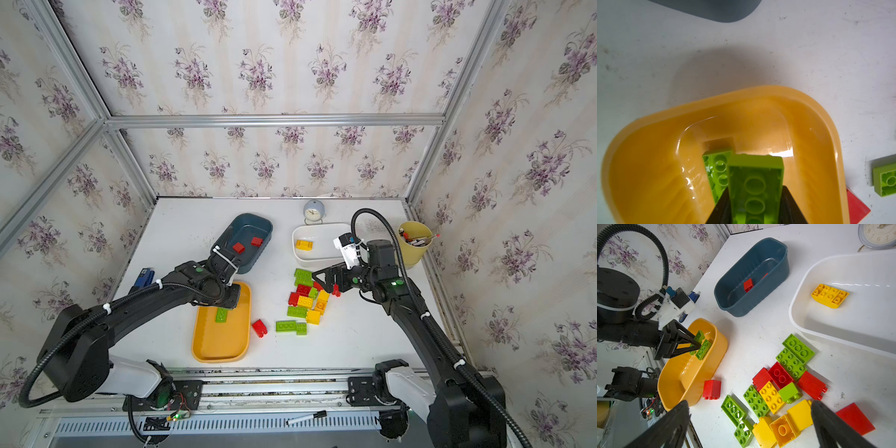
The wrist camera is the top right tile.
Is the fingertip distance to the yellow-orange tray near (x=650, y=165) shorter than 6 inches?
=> Yes.
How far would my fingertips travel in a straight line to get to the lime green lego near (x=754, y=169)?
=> 3.2 centimeters.
